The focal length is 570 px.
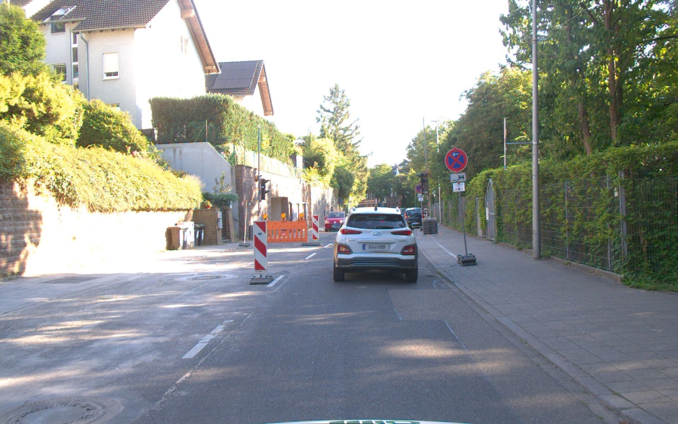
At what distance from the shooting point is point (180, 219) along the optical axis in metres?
24.5

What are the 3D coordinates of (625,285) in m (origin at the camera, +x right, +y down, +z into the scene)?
(5.09, 1.32, 10.31)

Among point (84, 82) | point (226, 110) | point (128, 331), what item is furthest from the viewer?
point (84, 82)

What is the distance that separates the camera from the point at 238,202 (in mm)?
30589

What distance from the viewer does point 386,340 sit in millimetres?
6582

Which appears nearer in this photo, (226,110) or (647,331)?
(647,331)

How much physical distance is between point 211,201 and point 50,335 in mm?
21570

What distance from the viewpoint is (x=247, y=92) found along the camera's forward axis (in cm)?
5192

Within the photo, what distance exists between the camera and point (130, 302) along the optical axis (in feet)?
32.2

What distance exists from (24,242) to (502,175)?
15.7 metres

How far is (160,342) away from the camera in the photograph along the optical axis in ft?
22.1

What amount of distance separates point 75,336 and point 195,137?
84.5ft

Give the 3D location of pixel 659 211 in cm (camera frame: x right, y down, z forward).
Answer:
(600, 5, 1086)

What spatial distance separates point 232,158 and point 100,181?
15.0 m

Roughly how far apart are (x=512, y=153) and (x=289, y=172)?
23.0 meters

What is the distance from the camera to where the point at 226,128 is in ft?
104

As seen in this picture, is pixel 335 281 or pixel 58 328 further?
pixel 335 281

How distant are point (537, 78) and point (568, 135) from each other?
2.22 metres

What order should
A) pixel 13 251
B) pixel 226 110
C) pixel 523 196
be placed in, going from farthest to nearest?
pixel 226 110 → pixel 523 196 → pixel 13 251

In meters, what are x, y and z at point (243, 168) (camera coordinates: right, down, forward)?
(-5.42, -2.07, 30.58)

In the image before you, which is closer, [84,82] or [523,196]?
[523,196]

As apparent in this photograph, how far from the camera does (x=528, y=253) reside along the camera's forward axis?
53.7 ft

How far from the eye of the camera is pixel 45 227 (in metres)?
14.7
